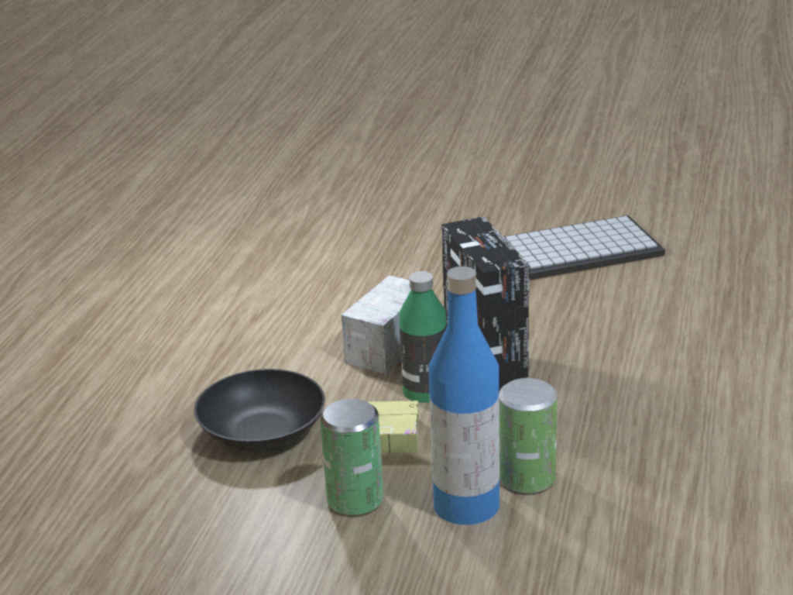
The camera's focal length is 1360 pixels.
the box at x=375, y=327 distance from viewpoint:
1.79 m
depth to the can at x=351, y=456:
1.51 m
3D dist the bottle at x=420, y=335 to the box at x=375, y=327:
0.10 m
